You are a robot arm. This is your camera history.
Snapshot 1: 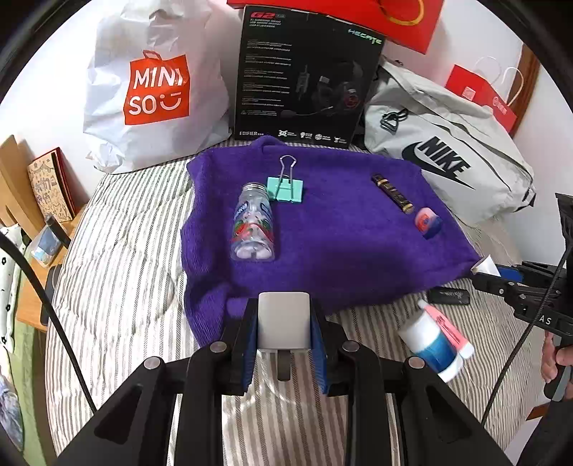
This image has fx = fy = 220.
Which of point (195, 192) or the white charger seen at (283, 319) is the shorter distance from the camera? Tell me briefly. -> Looks like the white charger seen at (283, 319).
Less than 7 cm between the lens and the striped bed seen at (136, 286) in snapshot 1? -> No.
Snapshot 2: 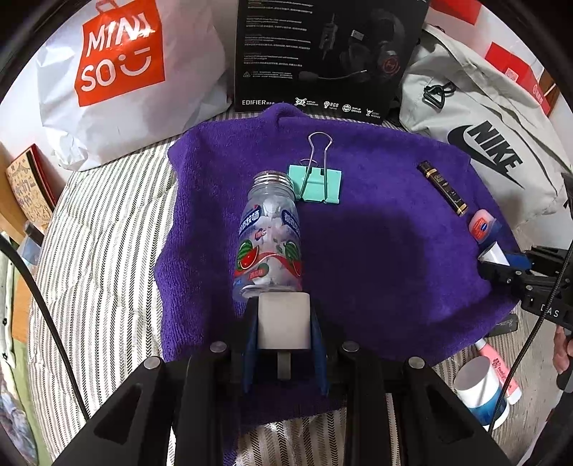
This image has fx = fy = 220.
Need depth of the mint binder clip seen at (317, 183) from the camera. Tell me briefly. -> I'd say 16.2 cm.
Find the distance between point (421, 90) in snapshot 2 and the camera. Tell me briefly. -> Maybe 19.9 cm.
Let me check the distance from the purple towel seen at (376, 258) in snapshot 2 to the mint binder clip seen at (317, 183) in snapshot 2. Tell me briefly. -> Somewhere around 7.2 cm.
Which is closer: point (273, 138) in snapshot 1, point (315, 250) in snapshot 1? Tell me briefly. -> Point (315, 250) in snapshot 1, it seems.
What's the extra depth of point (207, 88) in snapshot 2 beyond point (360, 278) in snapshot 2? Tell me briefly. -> My estimate is 3.4 cm.
